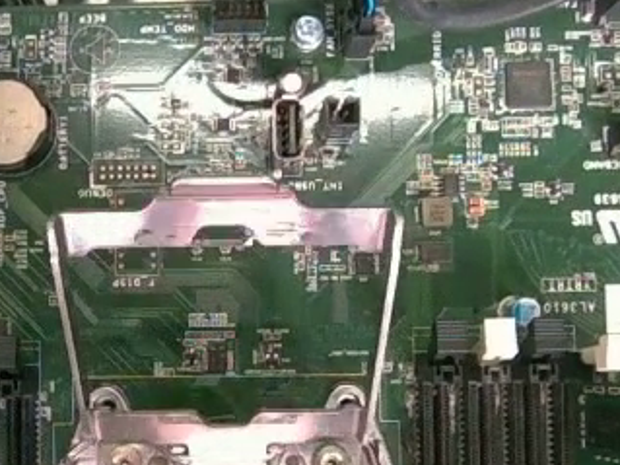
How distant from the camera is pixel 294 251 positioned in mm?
182

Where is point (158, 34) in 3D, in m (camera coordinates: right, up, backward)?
(-0.036, 0.047, -0.186)

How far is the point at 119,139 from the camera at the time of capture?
181 mm

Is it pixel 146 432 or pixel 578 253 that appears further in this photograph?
pixel 578 253

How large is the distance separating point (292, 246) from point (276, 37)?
0.163ft

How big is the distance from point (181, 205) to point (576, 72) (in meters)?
0.098

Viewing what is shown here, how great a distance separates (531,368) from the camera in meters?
0.176

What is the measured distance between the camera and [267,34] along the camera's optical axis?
18.9 centimetres

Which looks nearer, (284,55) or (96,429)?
(96,429)

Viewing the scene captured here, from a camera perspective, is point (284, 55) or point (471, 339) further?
point (284, 55)

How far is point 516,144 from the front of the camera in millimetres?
191

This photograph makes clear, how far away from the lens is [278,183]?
0.185 meters

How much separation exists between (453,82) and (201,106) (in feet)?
0.195

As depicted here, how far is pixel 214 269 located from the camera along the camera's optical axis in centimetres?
17.9

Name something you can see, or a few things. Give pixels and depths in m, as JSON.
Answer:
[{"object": "coin battery", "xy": [4, 127], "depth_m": 0.173}, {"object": "green motherboard", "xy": [168, 113], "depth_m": 0.184}, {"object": "cpu cover", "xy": [224, 220], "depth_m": 0.181}]

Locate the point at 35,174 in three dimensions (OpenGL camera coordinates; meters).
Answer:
(-0.065, 0.014, -0.178)

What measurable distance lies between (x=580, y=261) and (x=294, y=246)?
0.066 m

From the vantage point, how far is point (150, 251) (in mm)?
178
